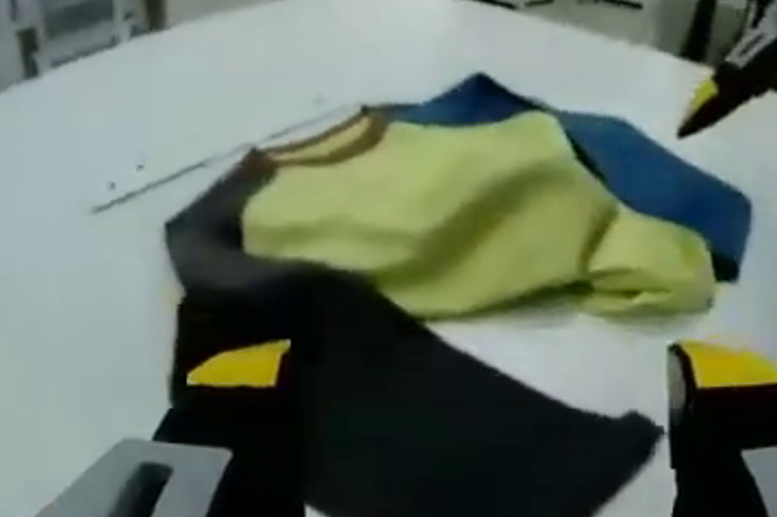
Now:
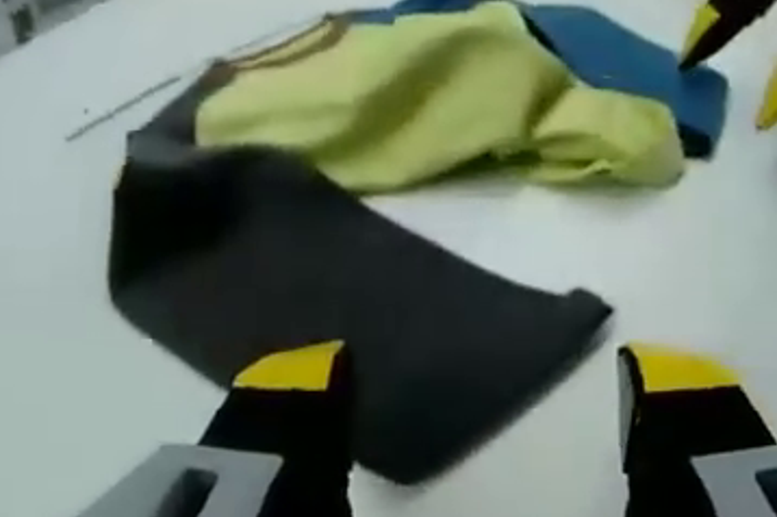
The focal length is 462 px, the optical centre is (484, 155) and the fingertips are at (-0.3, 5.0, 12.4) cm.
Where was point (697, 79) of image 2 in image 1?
[725, 203]
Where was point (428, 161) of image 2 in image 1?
[491, 292]
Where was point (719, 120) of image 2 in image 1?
[744, 242]
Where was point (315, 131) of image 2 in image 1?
[376, 254]
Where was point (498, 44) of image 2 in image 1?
[547, 169]
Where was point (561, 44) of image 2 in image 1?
[602, 165]
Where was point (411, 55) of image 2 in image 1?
[464, 176]
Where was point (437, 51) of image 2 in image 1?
[490, 173]
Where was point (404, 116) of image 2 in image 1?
[464, 243]
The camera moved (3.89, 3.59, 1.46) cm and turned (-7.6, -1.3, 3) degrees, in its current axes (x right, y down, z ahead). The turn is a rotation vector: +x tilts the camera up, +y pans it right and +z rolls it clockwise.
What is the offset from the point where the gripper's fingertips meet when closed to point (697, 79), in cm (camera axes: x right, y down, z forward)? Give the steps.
Match in image 1: (725, 203)
Lens distortion: too large to triangulate
Depth by eye ~ 30.0 cm
Right of the camera ~ 15.2 cm
Down from the camera ~ -5.4 cm
Offset = (right, down, depth) - fingertips = (15.2, -5.4, 30.0) - (-0.3, 5.0, 12.4) = (15.5, -10.4, 17.6) cm
Between the fingers? no
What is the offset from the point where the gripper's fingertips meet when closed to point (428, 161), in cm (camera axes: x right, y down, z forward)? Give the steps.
Match in image 1: (491, 292)
Lens distortion: small
With the camera's turn undone = (491, 292) rotated by (7.6, 1.3, -3) degrees = (507, 227)
Disparity in x = 507 - 428 = 79 px
Pixels from centre = 507 - 484 = 23 px
Depth = (focal length * move right - pixels from centre * move ahead) / disparity = (462 * 3.89 - 23 * 1.46) / 79 = (1797.18 - 33.58) / 79 = 1763.6 / 79 = 22.3 cm
Right of the camera = (x - centre x) * depth / focal length = (428 - 484) * 22.3 / 462 = -2.7 cm
Down from the camera = (y - centre y) * depth / focal length = (161 - 155) * 22.3 / 462 = 0.3 cm
Offset = (right, down, depth) - fingertips = (-2.7, 0.3, 22.3) - (-0.3, 5.0, 12.4) = (-2.4, -4.7, 9.9) cm
Between the fingers? no
